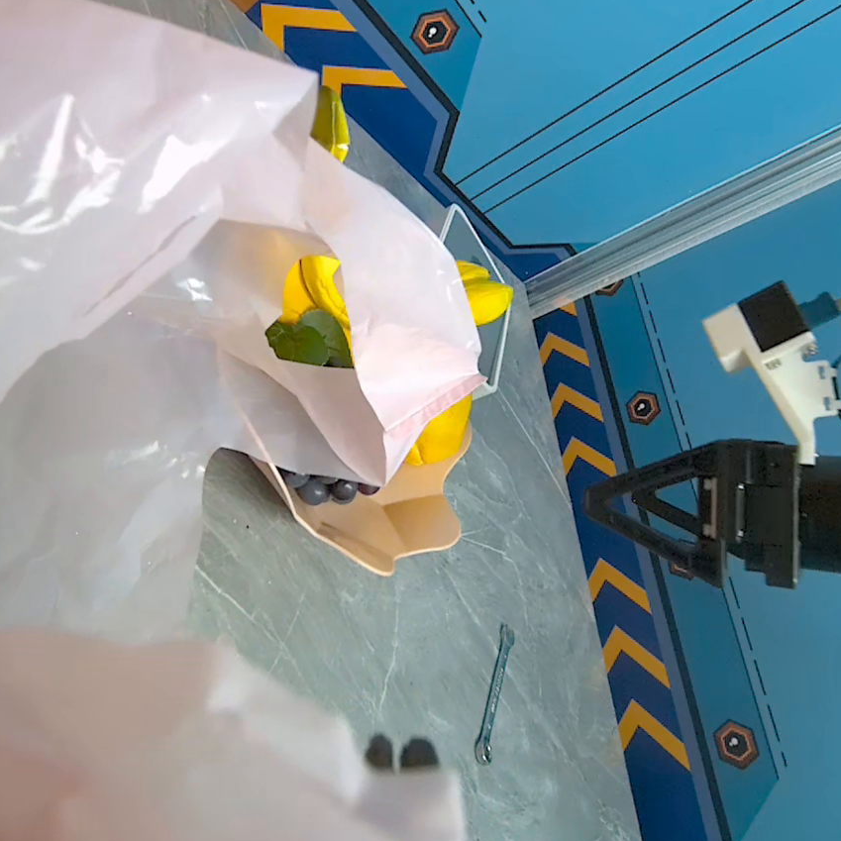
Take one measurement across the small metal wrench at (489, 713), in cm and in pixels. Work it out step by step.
Actual size: about 12.1 cm
Edge pixels: (480, 764), (507, 624)
Size in the image = sqrt((507 - 480)^2 + (764 - 624)^2) = 143 px
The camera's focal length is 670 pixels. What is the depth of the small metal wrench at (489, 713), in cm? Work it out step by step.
Distance from the camera = focal length * actual size / size in the image = 670 * 12.1 / 143 = 56.7 cm
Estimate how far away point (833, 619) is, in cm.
72.2
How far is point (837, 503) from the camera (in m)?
0.327
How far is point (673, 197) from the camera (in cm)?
90.4
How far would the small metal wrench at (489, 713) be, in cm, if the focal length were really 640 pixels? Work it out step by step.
Distance from the camera = focal length * actual size / size in the image = 640 * 12.1 / 143 = 54.2 cm
